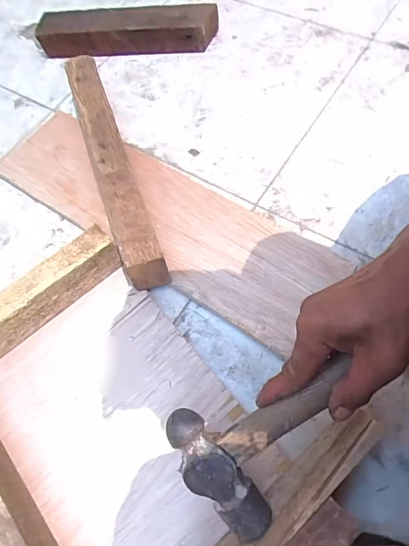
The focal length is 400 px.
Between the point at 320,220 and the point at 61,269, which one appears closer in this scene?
the point at 61,269

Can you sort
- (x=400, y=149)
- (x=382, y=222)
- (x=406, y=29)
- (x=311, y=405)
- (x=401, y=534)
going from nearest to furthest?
(x=311, y=405), (x=401, y=534), (x=382, y=222), (x=400, y=149), (x=406, y=29)

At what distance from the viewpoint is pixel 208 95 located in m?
0.642

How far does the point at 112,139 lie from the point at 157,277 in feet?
0.664

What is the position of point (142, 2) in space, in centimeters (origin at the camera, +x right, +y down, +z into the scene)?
(-11.6, -51.0, 75.0)

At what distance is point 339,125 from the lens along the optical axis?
0.616 metres

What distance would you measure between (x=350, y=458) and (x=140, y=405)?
0.217 metres

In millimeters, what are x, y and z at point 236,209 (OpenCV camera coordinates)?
(44, -86, 540)

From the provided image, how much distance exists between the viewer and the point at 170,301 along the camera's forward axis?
1.649 ft

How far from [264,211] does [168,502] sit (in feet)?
1.205

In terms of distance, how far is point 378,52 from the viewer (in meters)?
0.669

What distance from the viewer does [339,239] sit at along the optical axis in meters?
0.525

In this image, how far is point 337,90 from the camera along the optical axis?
64.4 centimetres

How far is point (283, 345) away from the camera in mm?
453

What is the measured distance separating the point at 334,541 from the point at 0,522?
28.5 cm

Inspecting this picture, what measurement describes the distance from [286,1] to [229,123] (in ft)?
1.023

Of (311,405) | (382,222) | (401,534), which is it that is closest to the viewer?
(311,405)

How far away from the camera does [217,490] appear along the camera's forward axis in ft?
1.084

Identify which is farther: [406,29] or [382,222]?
[406,29]

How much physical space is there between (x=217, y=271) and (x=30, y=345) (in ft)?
0.797

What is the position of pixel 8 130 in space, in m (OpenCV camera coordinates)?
(-0.316, -0.229, 0.643)

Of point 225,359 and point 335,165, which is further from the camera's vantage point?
point 335,165

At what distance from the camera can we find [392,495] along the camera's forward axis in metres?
0.395
